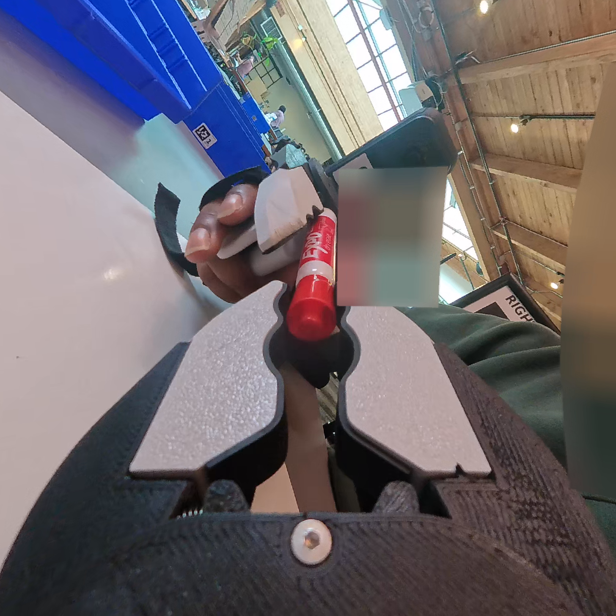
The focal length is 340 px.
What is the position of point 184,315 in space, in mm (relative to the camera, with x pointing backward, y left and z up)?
(-237, 85, -6)

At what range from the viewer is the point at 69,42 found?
28.3 cm

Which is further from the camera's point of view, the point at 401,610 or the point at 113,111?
the point at 113,111

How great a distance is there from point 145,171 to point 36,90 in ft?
0.312

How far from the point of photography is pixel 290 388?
0.342 m

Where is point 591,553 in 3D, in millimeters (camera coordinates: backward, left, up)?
(-52, -44, -38)

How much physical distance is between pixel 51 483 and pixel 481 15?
5.067 metres

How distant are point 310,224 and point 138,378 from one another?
12.0 cm

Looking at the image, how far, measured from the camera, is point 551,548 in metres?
0.052

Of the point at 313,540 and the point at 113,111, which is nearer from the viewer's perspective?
the point at 313,540

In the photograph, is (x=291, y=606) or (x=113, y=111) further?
(x=113, y=111)

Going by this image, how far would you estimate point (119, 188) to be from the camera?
0.254 meters

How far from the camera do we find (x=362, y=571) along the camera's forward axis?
4.7cm

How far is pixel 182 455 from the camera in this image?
6.6 cm

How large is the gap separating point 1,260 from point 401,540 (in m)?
0.170

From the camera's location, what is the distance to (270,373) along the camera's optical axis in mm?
85

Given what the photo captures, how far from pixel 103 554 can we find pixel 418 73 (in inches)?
220.68

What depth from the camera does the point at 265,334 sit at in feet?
0.320

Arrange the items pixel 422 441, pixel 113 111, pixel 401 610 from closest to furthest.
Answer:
pixel 401 610 → pixel 422 441 → pixel 113 111

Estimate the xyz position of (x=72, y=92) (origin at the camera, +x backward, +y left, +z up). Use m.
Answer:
(-0.276, 0.187, 0.171)

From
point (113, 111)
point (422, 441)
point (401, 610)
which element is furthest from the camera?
point (113, 111)

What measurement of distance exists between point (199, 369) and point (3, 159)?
0.560ft

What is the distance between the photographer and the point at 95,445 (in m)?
0.067
